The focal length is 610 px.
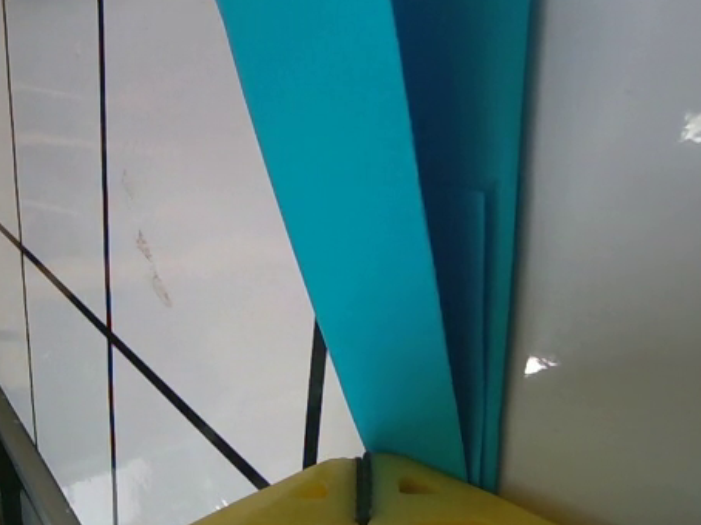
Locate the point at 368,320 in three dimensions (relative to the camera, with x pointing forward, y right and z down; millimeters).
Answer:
(85, 2, 8)

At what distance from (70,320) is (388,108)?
0.606 ft

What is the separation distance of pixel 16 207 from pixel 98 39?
0.403ft

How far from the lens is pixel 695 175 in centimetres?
5.7

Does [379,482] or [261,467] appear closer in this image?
[379,482]

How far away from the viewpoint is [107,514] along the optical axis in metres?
0.215

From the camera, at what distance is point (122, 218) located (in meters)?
0.166

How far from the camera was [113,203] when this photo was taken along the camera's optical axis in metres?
0.170

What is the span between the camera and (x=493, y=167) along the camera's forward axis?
0.227 feet

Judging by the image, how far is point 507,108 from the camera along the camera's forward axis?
0.221 feet

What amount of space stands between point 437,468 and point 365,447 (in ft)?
0.050

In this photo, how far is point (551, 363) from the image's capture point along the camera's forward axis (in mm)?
72

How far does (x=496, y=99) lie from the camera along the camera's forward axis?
0.067 metres

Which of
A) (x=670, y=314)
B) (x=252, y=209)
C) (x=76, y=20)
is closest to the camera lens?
(x=670, y=314)

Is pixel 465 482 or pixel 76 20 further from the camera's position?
pixel 76 20

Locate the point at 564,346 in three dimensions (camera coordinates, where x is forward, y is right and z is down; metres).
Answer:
(0.070, 0.025, 0.010)

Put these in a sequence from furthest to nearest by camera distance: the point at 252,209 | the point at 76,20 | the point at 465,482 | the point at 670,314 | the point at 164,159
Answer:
the point at 76,20 → the point at 164,159 → the point at 252,209 → the point at 465,482 → the point at 670,314

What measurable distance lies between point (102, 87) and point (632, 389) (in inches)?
6.02

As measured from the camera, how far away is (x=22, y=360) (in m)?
0.285

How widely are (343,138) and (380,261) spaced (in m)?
0.016

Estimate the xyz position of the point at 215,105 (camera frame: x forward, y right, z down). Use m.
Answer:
(0.122, -0.027, -0.031)

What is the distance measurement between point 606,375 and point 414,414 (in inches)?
1.07

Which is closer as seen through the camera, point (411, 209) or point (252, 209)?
point (411, 209)
